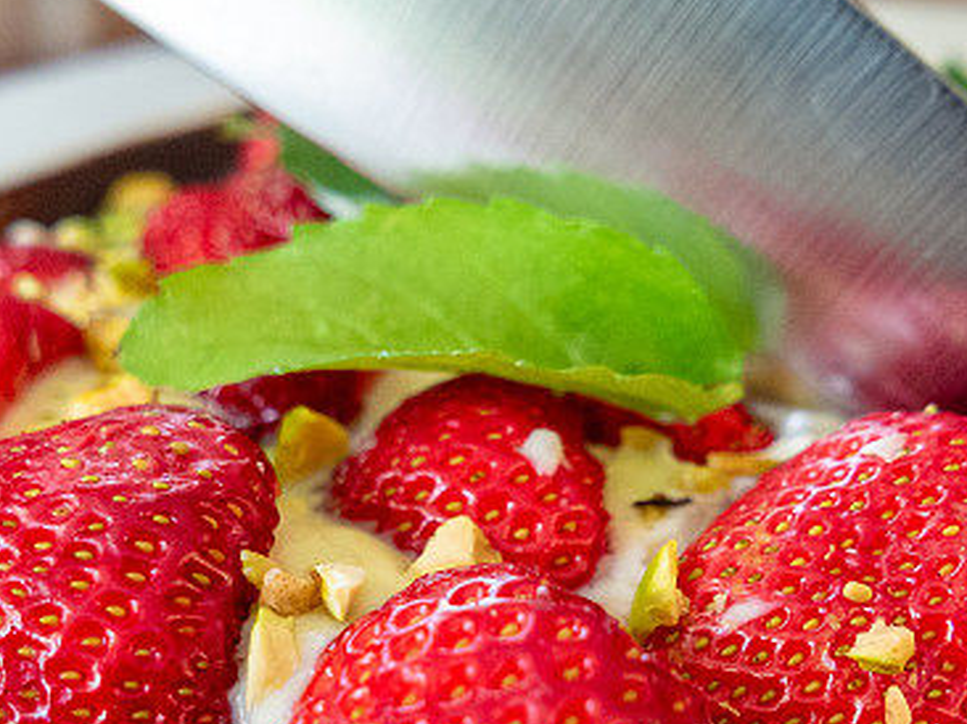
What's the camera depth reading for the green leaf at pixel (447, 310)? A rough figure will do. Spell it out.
one hundred thirty-five millimetres

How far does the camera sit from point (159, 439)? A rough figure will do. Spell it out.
one hundred thirty millimetres

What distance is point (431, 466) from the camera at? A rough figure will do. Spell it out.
one hundred thirty-six millimetres

